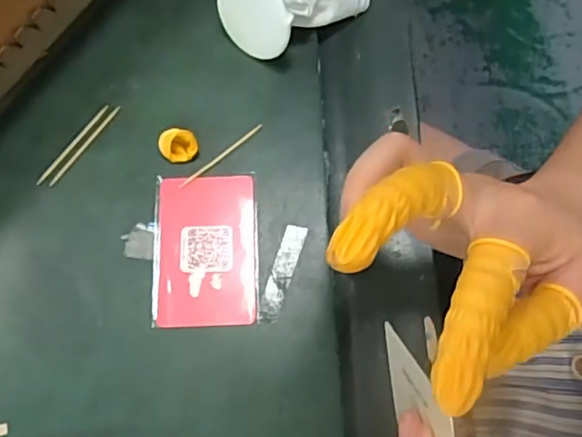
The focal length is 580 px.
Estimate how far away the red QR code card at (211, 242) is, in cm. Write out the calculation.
Edge pixels: (206, 176), (206, 327)
Real size ≈ 8.5 cm
Size in pixels = 327 - 176 = 151 px
Depth = focal length × real size / size in pixels = 580 × 8.5 / 151 = 32.6 cm
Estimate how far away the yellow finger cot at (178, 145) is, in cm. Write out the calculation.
Edge pixels: (157, 145), (198, 145)
Real size ≈ 2.4 cm
Size in pixels = 198 - 157 = 41 px
Depth = focal length × real size / size in pixels = 580 × 2.4 / 41 = 34.0 cm
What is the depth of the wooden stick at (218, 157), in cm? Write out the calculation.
Edge pixels: (180, 187), (262, 125)
Real size ≈ 6.0 cm
Size in pixels = √((262 - 180)² + (187 - 125)²) = 103 px
Depth = focal length × real size / size in pixels = 580 × 6.0 / 103 = 33.8 cm
